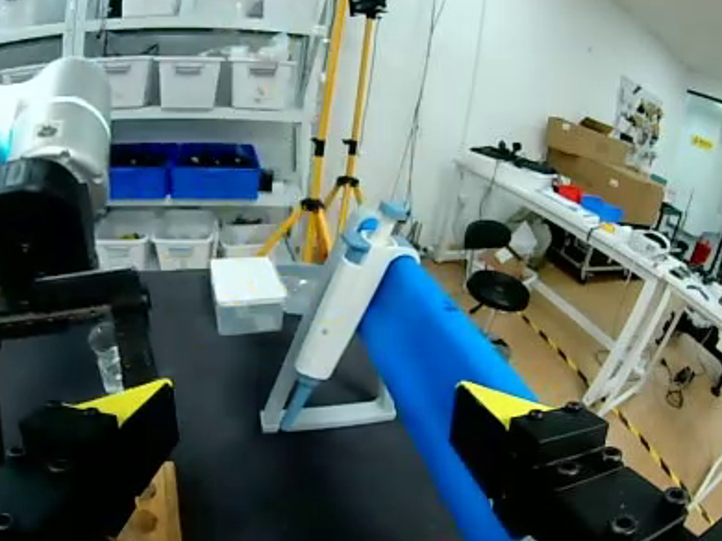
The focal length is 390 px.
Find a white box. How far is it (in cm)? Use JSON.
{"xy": [245, 284], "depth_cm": 59.0}
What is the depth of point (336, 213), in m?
2.441
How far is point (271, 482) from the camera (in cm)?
35.6
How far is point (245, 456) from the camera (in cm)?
38.3
